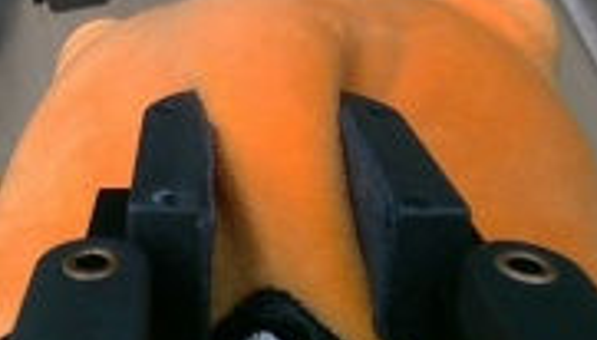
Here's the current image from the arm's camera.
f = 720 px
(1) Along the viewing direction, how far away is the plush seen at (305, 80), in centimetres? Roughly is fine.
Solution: About 10cm.
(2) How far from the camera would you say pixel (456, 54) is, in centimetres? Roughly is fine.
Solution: It's 13cm away.
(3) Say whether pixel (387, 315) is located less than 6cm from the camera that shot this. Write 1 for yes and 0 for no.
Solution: 0
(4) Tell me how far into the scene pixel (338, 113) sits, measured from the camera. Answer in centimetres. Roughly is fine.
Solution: Roughly 10cm from the viewpoint.
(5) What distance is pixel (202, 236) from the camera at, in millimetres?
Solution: That's 73mm.
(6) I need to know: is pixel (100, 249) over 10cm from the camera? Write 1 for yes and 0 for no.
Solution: 0
